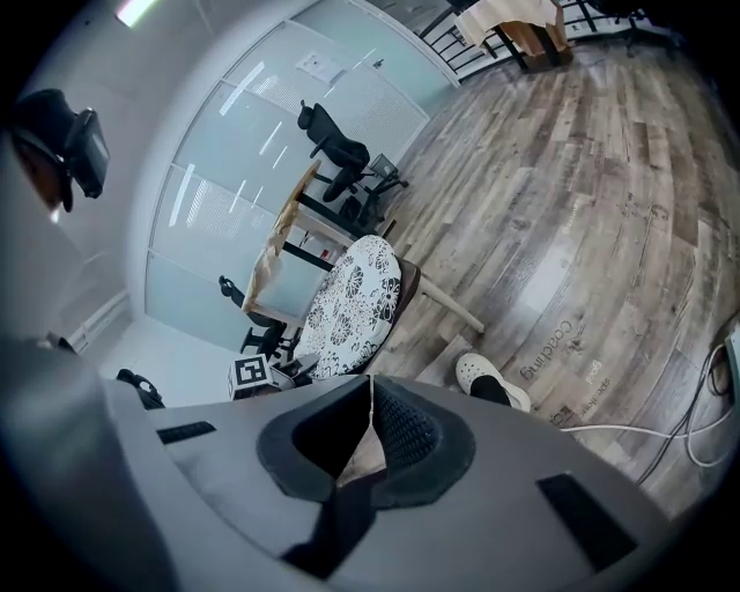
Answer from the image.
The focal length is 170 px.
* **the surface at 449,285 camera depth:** 74 cm
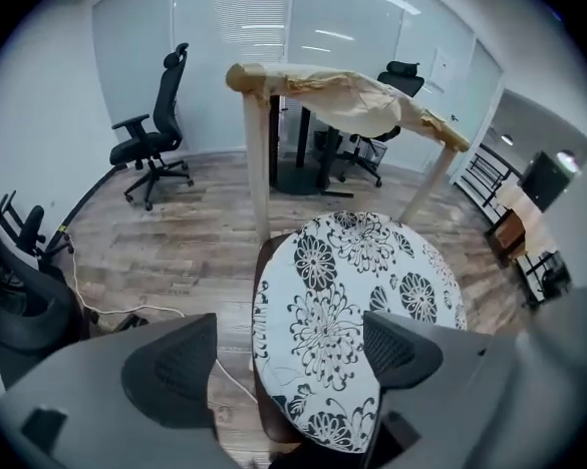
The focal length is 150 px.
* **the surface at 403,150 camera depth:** 169 cm
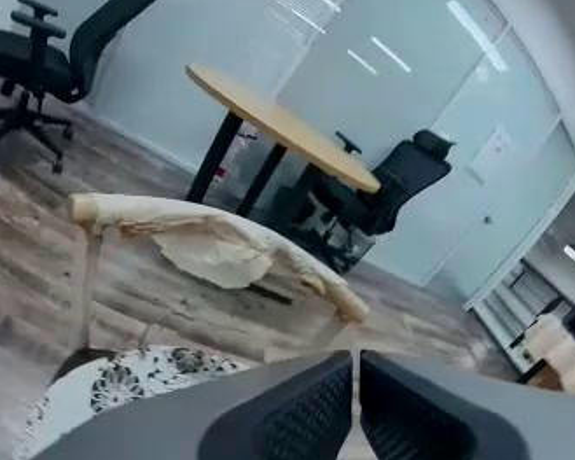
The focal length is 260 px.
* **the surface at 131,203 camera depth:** 28 cm
